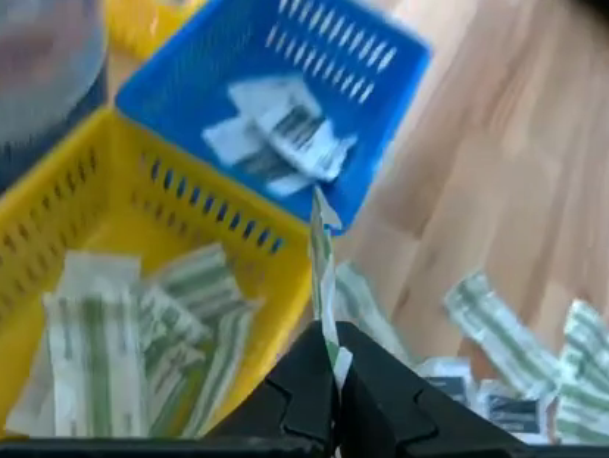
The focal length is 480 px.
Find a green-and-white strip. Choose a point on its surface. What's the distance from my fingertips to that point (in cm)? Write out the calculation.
Where the fingertips would meet: pixel (335, 352), depth: about 11.0 cm
Green-and-white strip: pixel (483, 315), depth: about 27.8 cm
Forward = object depth - fingertip depth = 27.8 - 11.0 = 16.8 cm
Right of the fingertips: about 10.2 cm
Down from the fingertips: about 0.8 cm
Total distance = sqrt(forward^2 + right^2 + down^2) = sqrt(16.8^2 + 10.2^2 + 0.8^2) = 19.7 cm
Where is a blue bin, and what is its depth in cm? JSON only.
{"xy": [322, 39], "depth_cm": 29.2}
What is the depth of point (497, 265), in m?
0.298
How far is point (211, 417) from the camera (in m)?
0.187
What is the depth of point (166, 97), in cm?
23.2
